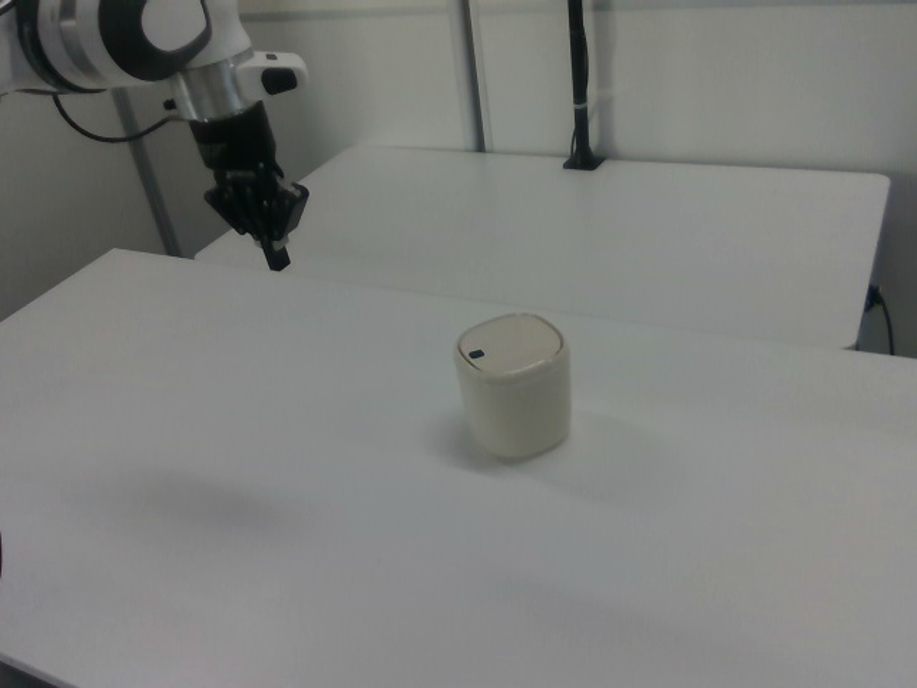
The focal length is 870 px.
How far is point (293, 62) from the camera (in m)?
0.84
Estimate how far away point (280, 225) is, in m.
0.90
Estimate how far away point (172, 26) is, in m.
0.73
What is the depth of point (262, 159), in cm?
86.4
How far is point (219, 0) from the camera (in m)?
0.79
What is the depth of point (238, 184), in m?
0.90
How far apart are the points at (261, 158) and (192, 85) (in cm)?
9.4
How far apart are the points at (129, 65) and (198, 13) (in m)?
0.08
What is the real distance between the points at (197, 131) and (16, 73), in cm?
16.2
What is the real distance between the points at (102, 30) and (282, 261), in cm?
30.8
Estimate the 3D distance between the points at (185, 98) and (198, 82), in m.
0.02
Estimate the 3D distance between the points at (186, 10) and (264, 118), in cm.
14.3
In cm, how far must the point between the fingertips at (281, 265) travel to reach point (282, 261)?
1.8
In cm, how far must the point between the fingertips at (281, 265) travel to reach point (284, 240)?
3.4
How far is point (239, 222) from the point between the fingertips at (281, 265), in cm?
6.4
